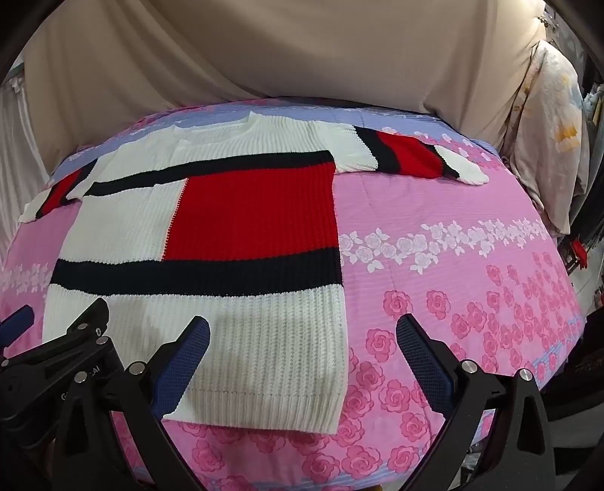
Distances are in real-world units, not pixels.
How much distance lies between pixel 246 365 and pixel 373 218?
10.39 inches

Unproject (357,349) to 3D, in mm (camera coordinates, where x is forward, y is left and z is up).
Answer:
(232, -60, -107)

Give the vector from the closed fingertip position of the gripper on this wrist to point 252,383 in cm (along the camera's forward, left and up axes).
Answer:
(6.7, 5.0, -9.1)

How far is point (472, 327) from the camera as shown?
0.798 ft

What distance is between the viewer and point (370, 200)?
1.165ft

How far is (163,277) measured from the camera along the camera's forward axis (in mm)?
249

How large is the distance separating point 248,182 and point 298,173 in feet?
0.271

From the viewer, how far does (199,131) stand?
418 millimetres

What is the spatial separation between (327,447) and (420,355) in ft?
0.571

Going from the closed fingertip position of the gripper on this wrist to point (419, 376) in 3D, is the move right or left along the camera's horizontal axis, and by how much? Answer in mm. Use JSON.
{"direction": "right", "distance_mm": 51}

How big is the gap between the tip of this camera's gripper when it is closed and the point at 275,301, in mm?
122

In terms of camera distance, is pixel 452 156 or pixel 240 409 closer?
pixel 240 409

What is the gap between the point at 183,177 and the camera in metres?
0.351

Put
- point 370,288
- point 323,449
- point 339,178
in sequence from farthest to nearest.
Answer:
point 339,178 > point 370,288 > point 323,449

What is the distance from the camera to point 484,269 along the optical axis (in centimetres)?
29.5

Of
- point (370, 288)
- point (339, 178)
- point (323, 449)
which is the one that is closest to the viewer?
point (323, 449)

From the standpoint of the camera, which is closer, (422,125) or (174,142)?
(174,142)

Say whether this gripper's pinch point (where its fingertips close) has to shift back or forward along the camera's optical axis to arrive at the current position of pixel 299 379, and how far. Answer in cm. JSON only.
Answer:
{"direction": "forward", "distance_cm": 7.3}

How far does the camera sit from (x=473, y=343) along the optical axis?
23.0cm

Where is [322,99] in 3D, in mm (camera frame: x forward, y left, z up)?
(606, -62, 478)

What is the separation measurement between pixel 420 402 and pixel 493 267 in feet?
0.868

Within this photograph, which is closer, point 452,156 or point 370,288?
point 370,288

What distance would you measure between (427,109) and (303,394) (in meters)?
0.872

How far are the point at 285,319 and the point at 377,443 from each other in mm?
173

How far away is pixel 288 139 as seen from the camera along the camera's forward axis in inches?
16.21

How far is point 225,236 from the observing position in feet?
0.952

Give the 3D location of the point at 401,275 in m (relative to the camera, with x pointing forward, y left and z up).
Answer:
(0.285, -0.131, -0.031)
